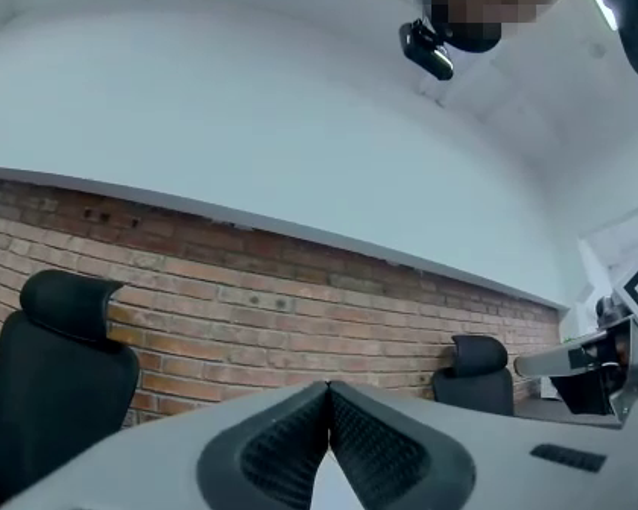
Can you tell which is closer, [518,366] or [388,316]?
[518,366]

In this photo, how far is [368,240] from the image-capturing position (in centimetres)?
76.2

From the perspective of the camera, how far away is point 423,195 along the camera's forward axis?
971mm

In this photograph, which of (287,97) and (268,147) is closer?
(268,147)

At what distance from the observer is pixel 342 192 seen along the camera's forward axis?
79.7cm

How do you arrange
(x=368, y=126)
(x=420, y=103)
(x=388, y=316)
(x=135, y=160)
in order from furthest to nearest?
1. (x=420, y=103)
2. (x=368, y=126)
3. (x=388, y=316)
4. (x=135, y=160)

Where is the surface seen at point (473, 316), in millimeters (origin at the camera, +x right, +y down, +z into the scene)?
(814, 316, 1038)

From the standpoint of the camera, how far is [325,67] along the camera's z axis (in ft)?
3.612

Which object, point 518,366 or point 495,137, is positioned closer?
point 518,366

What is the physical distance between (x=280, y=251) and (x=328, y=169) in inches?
13.67

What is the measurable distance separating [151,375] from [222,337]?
0.238 meters

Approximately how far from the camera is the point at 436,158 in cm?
114.6

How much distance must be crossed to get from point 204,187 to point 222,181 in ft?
0.188

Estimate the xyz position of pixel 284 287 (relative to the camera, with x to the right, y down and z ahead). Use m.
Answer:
(-0.114, 0.109, 0.752)

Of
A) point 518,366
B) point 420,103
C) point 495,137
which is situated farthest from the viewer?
point 495,137

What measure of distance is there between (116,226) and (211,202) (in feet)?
1.200

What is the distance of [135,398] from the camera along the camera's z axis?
473 mm

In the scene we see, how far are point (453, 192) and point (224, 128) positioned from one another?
1.107 meters

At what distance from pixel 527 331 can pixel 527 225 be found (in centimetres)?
81.9

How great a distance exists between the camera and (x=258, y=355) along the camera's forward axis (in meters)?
0.644

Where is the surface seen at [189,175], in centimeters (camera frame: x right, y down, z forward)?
(-38.5, -24.1, 61.9)

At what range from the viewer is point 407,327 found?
0.868 meters

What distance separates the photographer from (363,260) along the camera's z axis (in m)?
0.903
